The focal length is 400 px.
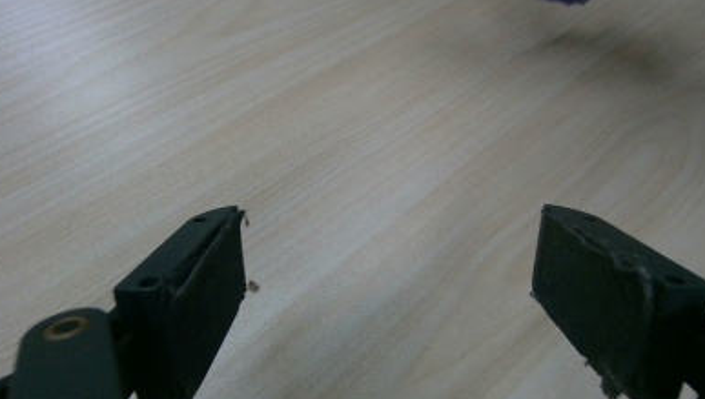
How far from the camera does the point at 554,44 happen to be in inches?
8.05

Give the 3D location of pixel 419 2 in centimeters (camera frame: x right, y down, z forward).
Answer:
(3.8, -11.0, 21.9)

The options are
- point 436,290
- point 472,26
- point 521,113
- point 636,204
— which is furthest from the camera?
point 472,26

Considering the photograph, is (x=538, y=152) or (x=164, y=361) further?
(x=538, y=152)

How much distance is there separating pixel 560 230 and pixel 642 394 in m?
0.033

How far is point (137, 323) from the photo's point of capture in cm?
6.3

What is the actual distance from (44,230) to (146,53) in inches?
3.77

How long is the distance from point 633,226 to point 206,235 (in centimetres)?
15.5

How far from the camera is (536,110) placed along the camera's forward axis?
180mm

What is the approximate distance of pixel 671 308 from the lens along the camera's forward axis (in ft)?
0.194

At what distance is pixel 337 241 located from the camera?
0.143 meters

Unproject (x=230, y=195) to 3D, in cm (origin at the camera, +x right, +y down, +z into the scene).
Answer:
(-4.7, -0.1, 15.1)

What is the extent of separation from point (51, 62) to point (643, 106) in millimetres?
280

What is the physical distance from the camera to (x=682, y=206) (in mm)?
156

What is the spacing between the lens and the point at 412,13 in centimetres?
21.4

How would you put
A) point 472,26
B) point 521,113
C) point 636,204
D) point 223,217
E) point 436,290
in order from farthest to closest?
point 472,26
point 521,113
point 636,204
point 436,290
point 223,217

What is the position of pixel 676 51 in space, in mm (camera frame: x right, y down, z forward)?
(172, -78, 205)

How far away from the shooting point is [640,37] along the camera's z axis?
210 mm

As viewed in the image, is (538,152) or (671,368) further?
(538,152)

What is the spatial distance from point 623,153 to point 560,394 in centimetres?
10.8

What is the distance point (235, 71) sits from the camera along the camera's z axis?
186 mm

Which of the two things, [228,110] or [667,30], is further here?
[667,30]

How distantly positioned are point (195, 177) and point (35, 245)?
0.189ft
